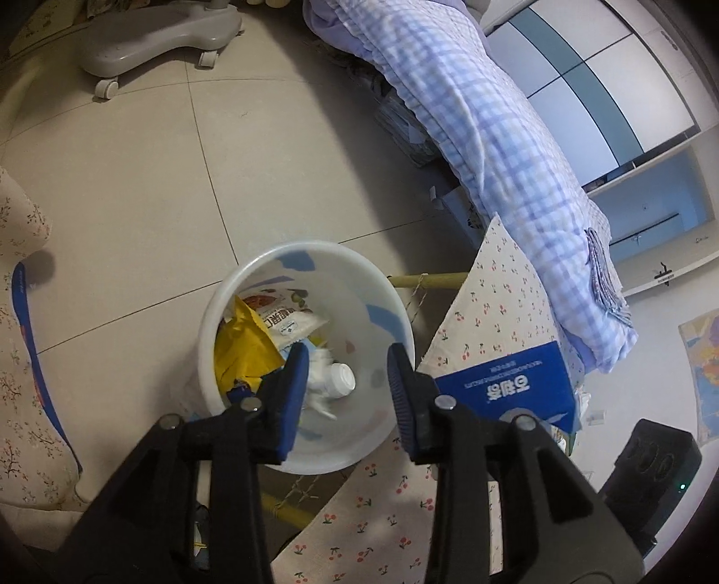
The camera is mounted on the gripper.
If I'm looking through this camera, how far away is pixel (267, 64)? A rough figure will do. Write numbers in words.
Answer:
six hundred eighty-seven millimetres
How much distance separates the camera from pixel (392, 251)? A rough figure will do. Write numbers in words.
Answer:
seven hundred eleven millimetres
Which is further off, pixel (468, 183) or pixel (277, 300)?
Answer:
pixel (468, 183)
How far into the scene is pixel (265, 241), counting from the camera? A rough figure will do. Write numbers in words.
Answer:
five hundred thirty millimetres
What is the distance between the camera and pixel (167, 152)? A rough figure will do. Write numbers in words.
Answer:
four hundred fifty-seven millimetres
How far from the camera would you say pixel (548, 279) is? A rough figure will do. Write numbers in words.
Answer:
four hundred forty-one millimetres
